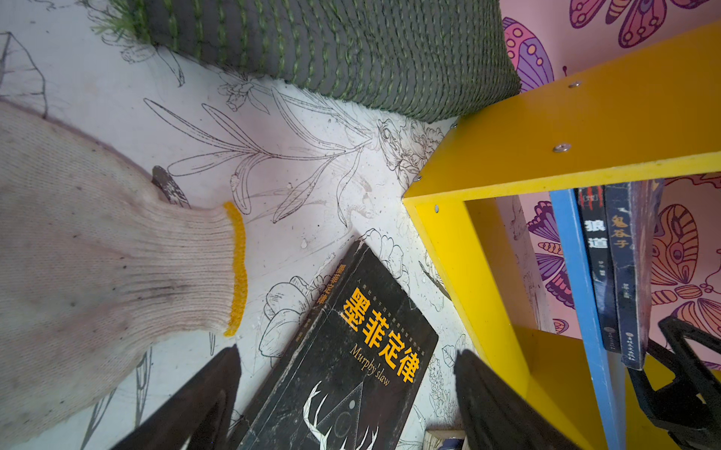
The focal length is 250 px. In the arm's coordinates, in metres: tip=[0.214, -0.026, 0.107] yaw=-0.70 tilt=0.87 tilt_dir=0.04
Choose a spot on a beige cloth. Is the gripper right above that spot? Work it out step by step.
Beige cloth: at (116, 264)
Going straight down, the gripper lands at: (243, 310)
Error right in the image ≈ -0.065 m
Error up in the image ≈ 0.033 m
Image right, in the arm's axes = (cos(yaw), sin(yaw)) = (cos(-0.70), sin(-0.70)) = (0.765, -0.644)
Image up, in the arm's axes = (-sin(yaw), cos(yaw)) = (0.644, 0.765)
Move = error right × image right + error up × image up = -0.065 × (0.765, -0.644) + 0.033 × (0.644, 0.765) = (-0.028, 0.067) m
Goal = tip + move = (0.214, -0.026) + (-0.028, 0.067) = (0.186, 0.041) m
Distance to move = √((-0.028)² + 0.067²) = 0.073 m
Lined up (within 0.02 m)? 0.073 ≥ 0.02, so no
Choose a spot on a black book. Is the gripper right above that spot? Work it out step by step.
Black book: at (632, 199)
Going straight down, the gripper lands at: (243, 310)
Error right in the image ≈ 0.210 m
Error up in the image ≈ 0.070 m
Image right, in the arm's axes = (cos(yaw), sin(yaw)) = (cos(-0.70), sin(-0.70)) = (0.765, -0.644)
Image up, in the arm's axes = (-sin(yaw), cos(yaw)) = (0.644, 0.765)
Move = error right × image right + error up × image up = 0.210 × (0.765, -0.644) + 0.070 × (0.644, 0.765) = (0.206, -0.082) m
Goal = tip + move = (0.214, -0.026) + (0.206, -0.082) = (0.420, -0.108) m
Distance to move = √(0.206² + (-0.082)²) = 0.222 m
Lined up (within 0.02 m)? 0.222 ≥ 0.02, so no
